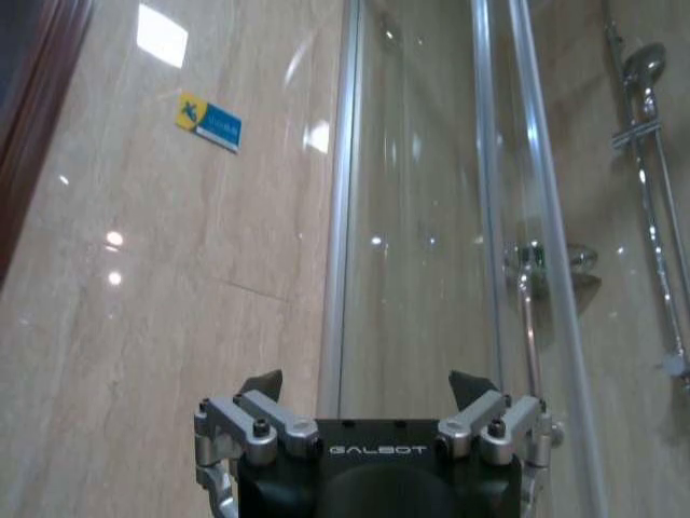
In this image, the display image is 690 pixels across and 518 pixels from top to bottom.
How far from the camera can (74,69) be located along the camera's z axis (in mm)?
557

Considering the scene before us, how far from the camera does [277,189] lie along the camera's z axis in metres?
0.707

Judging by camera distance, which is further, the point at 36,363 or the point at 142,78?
the point at 142,78

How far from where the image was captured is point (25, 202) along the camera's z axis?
47.2 cm

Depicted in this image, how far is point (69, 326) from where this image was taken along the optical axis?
0.478 meters

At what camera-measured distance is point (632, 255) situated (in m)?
0.933

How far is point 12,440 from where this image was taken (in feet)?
1.390

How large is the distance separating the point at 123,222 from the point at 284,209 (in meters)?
0.275

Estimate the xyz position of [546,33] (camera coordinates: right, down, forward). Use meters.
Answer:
(0.721, -0.628, 1.281)

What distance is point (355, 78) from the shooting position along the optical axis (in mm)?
875

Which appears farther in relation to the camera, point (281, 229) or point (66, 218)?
point (281, 229)

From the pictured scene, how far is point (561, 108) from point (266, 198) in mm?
1042

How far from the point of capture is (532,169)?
42.5 cm

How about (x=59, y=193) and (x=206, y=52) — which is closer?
(x=59, y=193)

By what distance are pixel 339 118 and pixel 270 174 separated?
9.00 inches

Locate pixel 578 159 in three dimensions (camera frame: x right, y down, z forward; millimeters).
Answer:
(718, -243, 1095)

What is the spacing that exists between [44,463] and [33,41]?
46.3cm

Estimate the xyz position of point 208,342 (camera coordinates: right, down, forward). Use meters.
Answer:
(-0.229, 0.097, 0.568)

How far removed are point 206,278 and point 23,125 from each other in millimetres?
292

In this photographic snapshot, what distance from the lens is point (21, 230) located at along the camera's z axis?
0.467 m

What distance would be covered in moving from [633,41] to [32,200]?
1.460 m
